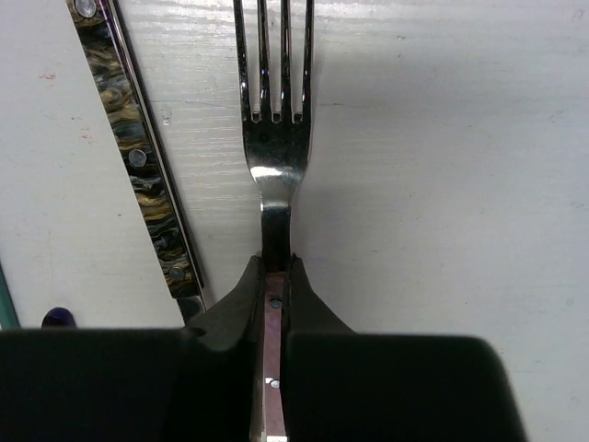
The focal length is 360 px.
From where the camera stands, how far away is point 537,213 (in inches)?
5.40

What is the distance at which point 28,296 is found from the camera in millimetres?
159

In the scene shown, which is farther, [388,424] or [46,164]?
[46,164]

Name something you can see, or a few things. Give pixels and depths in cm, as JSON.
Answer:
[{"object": "silvery metal fork", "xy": [276, 147], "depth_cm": 12.3}]

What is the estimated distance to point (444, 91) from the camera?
119 mm

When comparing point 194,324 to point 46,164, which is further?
point 46,164

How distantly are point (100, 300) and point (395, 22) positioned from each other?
159 mm

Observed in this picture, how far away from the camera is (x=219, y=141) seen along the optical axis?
0.419 ft

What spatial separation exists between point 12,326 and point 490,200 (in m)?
0.214

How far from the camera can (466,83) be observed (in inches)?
4.65

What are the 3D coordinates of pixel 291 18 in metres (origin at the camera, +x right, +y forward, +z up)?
(-0.001, 0.111, 0.064)

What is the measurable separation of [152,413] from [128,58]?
0.376 feet

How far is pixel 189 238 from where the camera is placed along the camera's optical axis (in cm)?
14.4

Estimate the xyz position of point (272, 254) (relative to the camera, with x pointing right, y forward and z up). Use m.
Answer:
(-0.008, 0.138, -0.011)

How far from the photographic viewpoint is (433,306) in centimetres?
15.7

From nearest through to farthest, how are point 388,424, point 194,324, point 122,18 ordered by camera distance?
point 388,424 < point 194,324 < point 122,18

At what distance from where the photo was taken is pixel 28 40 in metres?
0.115

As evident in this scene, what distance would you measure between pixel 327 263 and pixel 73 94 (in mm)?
111
